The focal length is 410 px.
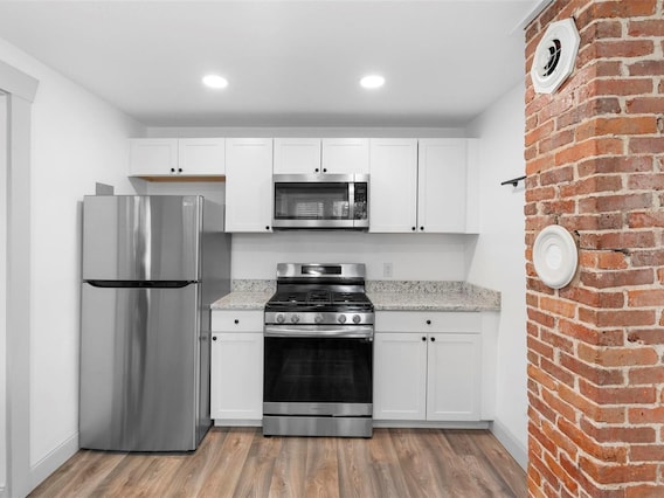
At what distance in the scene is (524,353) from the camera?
255 cm

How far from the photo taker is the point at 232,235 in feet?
11.9

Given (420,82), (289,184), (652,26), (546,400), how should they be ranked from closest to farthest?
(652,26) < (546,400) < (420,82) < (289,184)

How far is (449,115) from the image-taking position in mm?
3287

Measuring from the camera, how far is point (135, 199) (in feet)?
8.63

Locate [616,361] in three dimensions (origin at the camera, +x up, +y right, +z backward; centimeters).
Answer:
(-39, 97, -142)

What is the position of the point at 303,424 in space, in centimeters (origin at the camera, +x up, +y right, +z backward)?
(-125, -20, -291)

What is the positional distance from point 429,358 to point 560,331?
1.48 metres

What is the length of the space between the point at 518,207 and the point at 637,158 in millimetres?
1178

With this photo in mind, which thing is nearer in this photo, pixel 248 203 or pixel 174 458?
pixel 174 458

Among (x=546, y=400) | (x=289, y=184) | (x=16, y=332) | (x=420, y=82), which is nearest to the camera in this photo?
(x=546, y=400)

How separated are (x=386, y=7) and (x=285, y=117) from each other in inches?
64.7

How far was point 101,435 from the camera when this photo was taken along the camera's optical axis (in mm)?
2671

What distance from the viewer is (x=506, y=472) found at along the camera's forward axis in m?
2.51

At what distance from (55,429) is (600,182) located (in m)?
3.11

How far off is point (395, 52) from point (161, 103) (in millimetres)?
1805

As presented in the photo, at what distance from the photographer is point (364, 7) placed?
1.79 meters

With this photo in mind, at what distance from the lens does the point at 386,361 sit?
3016 millimetres

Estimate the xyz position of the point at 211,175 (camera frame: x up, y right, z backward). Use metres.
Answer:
(0.60, -1.00, -3.36)

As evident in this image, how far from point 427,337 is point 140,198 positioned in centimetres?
219

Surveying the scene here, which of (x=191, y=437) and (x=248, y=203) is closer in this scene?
(x=191, y=437)

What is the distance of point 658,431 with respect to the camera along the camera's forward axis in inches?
56.4

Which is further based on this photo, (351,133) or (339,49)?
(351,133)
